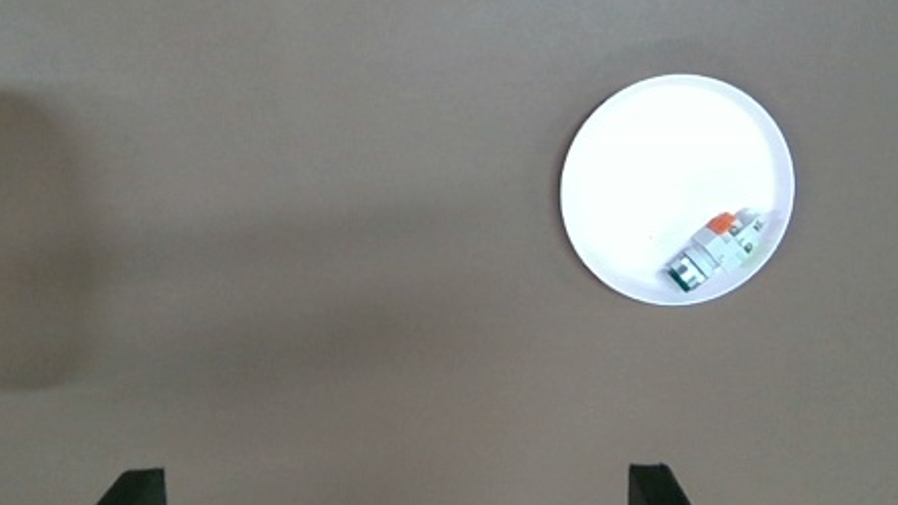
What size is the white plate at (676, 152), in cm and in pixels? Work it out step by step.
Physical size ≈ 18.6 cm
Opposite edges: (561, 189), (793, 189)
Size in pixels = 793 - 561 = 232 px
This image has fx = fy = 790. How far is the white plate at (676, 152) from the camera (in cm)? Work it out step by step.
Depth = focal length × physical size / size in pixels = 790 × 18.6 / 232 = 63.3 cm
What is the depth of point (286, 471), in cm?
67.8
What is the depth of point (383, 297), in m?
0.655
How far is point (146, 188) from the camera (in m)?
0.647
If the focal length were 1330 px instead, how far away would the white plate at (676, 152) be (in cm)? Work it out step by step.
Depth = focal length × physical size / size in pixels = 1330 × 18.6 / 232 = 106.6 cm
